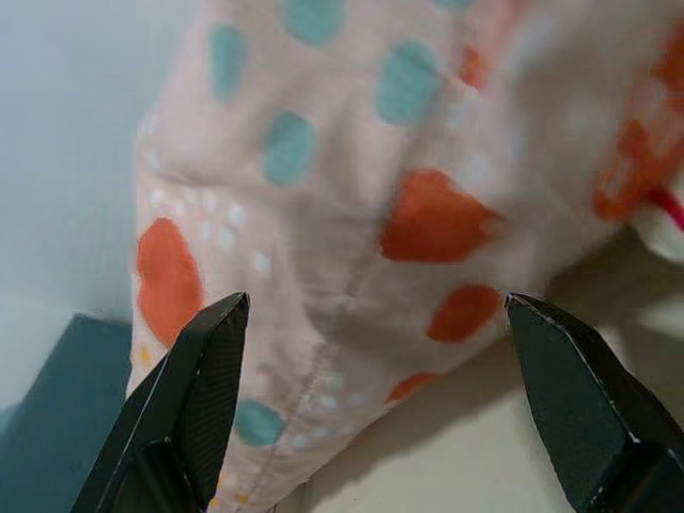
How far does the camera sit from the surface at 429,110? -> The surface at 429,110 sits about 9.8 cm away.
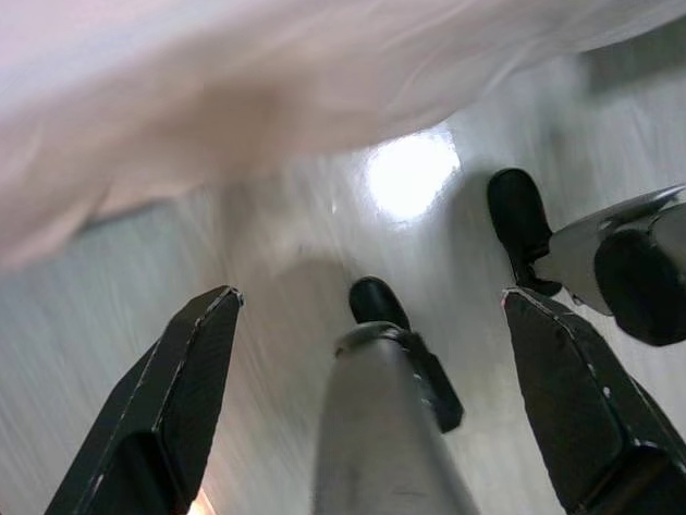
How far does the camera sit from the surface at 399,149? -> The surface at 399,149 sits about 61.1 cm away.
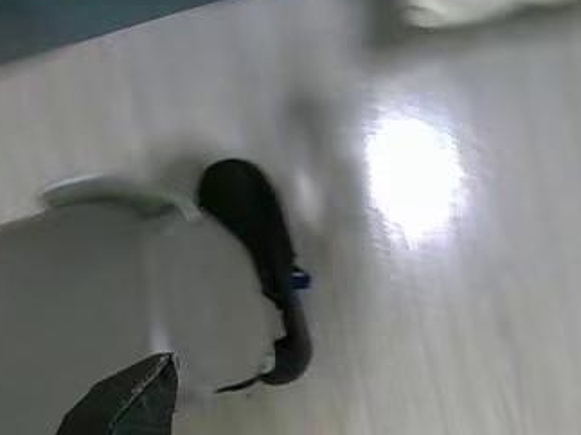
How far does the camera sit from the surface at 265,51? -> The surface at 265,51 sits about 61.8 cm away.
